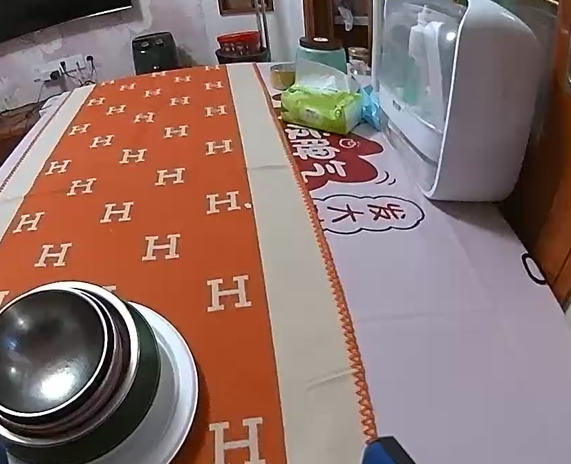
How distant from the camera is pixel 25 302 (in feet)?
0.940

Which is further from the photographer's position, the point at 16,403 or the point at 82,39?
the point at 82,39

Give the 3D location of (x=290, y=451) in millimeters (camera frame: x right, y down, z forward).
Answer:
(10, 172, 304)

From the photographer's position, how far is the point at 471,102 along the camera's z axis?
47.6 centimetres

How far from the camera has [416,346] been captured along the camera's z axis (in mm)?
393

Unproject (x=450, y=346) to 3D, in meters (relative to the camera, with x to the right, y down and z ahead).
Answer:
(0.170, 0.105, 0.394)

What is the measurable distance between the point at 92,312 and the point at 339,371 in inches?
8.66

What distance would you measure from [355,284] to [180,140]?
439 millimetres

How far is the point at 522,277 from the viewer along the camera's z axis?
1.569 ft

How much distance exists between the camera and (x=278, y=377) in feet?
1.183

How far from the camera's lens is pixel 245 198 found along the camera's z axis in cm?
58.2

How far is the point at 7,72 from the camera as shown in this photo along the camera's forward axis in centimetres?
202.8

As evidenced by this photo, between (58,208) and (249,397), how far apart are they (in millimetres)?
432

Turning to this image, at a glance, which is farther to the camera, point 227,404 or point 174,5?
point 174,5

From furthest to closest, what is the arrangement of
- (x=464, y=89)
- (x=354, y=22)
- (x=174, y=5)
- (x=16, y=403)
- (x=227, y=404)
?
(x=174, y=5) → (x=354, y=22) → (x=464, y=89) → (x=227, y=404) → (x=16, y=403)

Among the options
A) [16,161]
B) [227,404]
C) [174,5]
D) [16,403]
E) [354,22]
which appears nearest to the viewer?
[16,403]

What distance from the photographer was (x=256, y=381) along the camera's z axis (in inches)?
14.02

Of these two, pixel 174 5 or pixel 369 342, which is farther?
pixel 174 5

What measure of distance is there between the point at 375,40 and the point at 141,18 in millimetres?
1678

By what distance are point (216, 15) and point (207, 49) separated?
231mm

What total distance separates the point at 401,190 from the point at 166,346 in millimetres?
411

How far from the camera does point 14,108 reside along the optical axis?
2172mm

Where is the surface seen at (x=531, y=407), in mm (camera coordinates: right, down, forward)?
(252, 150, 338)
